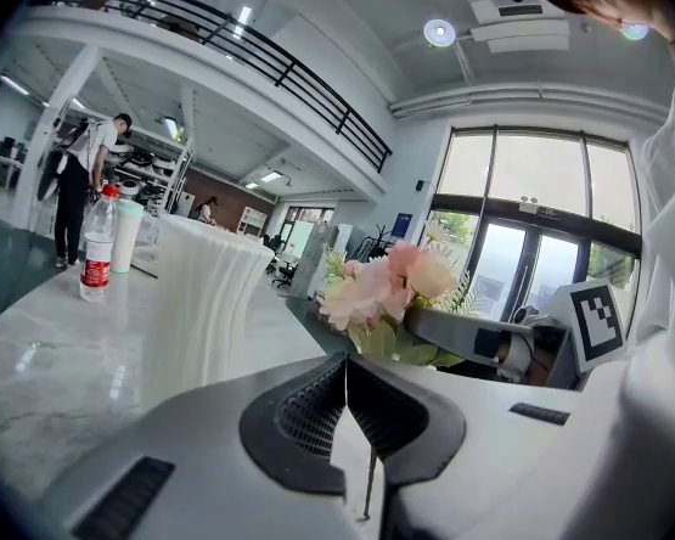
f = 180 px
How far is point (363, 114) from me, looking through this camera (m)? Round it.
3.1 meters.
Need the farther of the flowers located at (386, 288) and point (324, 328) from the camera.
Point (324, 328).
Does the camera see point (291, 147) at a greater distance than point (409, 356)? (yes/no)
Yes.
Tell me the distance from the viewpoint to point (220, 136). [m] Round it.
3.0 meters.
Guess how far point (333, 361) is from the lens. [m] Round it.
0.1 meters.
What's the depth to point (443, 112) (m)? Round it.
2.9 meters.
